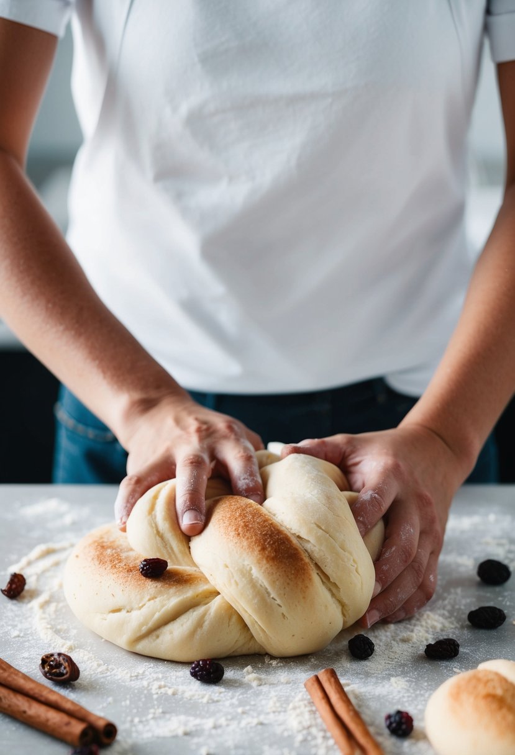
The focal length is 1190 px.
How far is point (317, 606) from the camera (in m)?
0.83
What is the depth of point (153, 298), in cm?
112.0
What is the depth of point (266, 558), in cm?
83.2
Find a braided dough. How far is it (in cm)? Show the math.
Position in the image: (232, 569)
Edges: (66, 598), (381, 540)
Size in pixels = √((381 - 66)² + (598 - 540)²) = 320 px
Real size ≈ 22.9 cm
Depth = focal length × real size / size in pixels = 1190 × 22.9 / 320 = 85.2 cm
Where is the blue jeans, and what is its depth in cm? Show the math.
Position in the image: (258, 415)
Edges: (56, 439), (491, 436)
Size in pixels = √((491 - 56)² + (439 - 436)²) = 435 px
Real size ≈ 42.3 cm
Depth = focal length × real size / size in pixels = 1190 × 42.3 / 435 = 115.7 cm
